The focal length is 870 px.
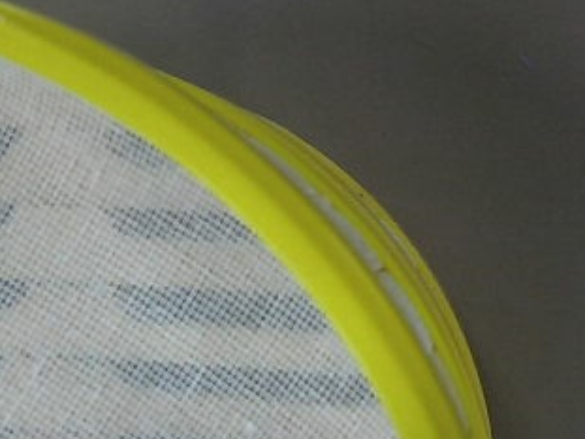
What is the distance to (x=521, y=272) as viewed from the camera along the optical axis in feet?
0.78

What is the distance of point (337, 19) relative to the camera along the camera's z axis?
24.7cm

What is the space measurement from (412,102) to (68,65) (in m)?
0.13

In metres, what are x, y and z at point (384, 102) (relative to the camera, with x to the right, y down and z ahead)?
(0.026, -0.032, 0.245)

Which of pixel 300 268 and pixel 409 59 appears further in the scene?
pixel 409 59

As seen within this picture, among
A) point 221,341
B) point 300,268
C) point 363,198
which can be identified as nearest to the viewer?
point 300,268

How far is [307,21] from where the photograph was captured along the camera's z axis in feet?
0.82

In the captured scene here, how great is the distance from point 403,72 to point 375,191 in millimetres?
33

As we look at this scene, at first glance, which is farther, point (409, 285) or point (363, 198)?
point (363, 198)

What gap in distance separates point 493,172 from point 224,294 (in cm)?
11.0

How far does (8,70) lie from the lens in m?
0.16

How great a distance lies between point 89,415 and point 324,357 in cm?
4.6

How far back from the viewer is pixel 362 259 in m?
0.12

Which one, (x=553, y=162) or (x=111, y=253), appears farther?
(x=553, y=162)

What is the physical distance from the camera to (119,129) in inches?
6.05

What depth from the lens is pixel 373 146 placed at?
0.24m

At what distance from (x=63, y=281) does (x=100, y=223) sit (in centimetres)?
1.3

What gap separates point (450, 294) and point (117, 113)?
0.452ft

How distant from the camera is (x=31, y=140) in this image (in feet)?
0.52

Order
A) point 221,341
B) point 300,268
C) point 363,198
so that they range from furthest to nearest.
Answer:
point 363,198, point 221,341, point 300,268

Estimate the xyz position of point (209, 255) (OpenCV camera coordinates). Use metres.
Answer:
(-0.014, 0.006, 0.155)

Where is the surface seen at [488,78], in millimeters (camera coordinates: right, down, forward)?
(53, -39, 239)

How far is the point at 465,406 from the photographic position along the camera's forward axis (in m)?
0.14
